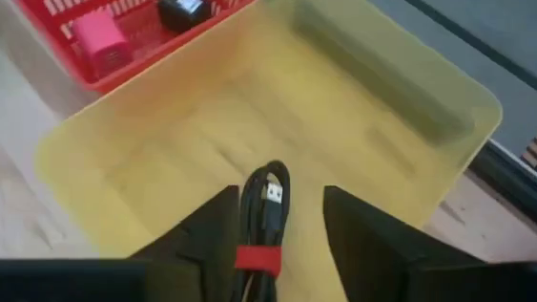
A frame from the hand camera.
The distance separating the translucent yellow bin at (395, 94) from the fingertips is 20.6 cm.
